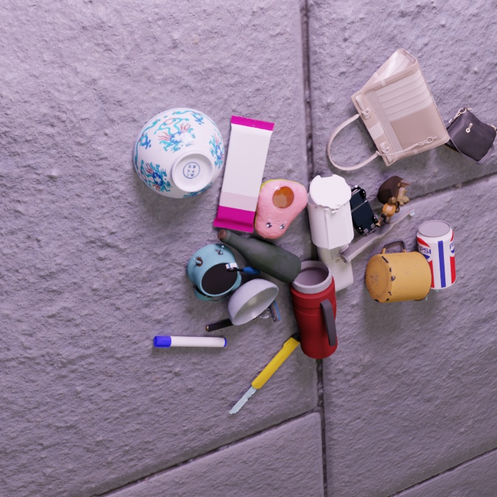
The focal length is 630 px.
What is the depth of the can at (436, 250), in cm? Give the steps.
Edge pixels: (434, 219), (438, 289)
Physical size across the line of sight: about 14.3 cm
Size in pixels = sqrt((438 - 434)^2 + (289 - 219)^2) = 70 px
Distance = focal length * physical size / size in pixels = 630 * 14.3 / 70 = 128.7 cm
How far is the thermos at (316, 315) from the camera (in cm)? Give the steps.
Edge pixels: (307, 260), (325, 358)
Physical size across the line of sight: about 19.1 cm
Size in pixels = sqrt((325 - 307)^2 + (358 - 260)^2) = 100 px
Distance = focal length * physical size / size in pixels = 630 * 19.1 / 100 = 120.3 cm
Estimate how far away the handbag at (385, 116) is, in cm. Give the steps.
Edge pixels: (326, 152), (436, 106)
Physical size across the line of sight: about 20.5 cm
Size in pixels = sqrt((436 - 326)^2 + (152 - 106)^2) = 119 px
Distance = focal length * physical size / size in pixels = 630 * 20.5 / 119 = 108.5 cm
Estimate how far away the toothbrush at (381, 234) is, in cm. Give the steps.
Edge pixels: (343, 259), (411, 209)
Physical size across the line of sight: about 16.1 cm
Size in pixels = sqrt((411 - 343)^2 + (259 - 209)^2) = 84 px
Distance = focal length * physical size / size in pixels = 630 * 16.1 / 84 = 120.8 cm
